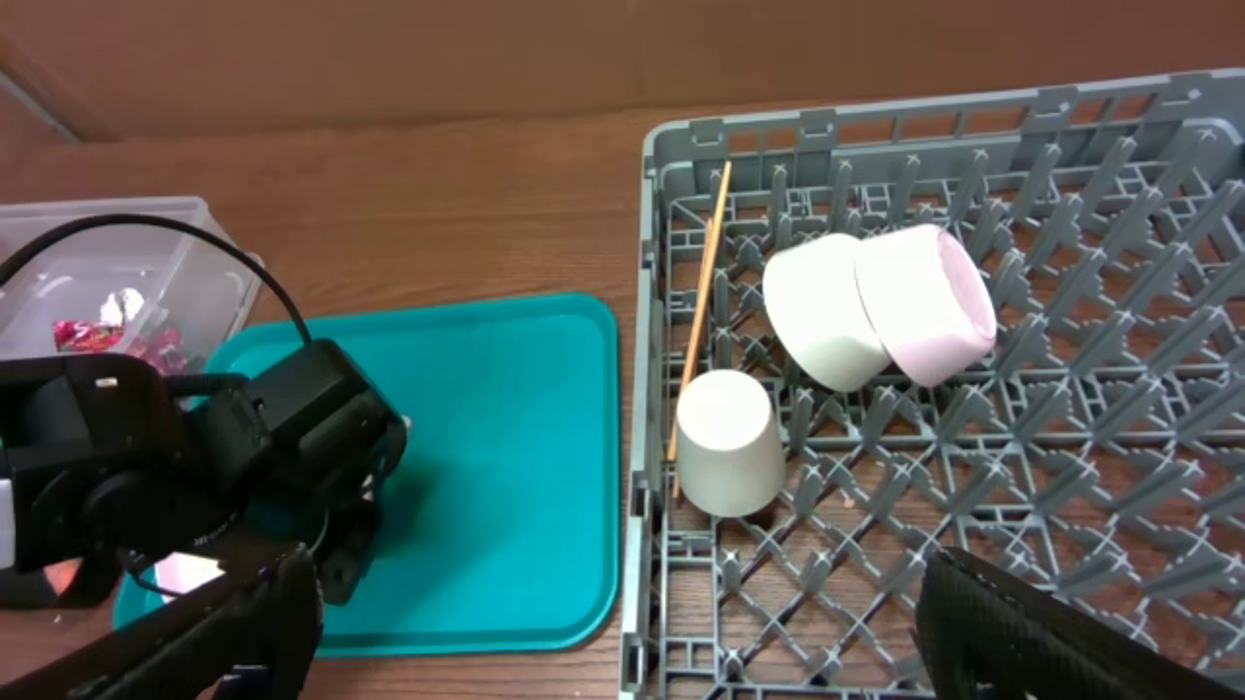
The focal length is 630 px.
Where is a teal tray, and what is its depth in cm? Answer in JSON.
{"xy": [491, 580], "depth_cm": 47.5}
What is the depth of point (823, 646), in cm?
41.4
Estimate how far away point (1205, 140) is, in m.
0.491
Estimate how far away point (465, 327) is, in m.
0.605
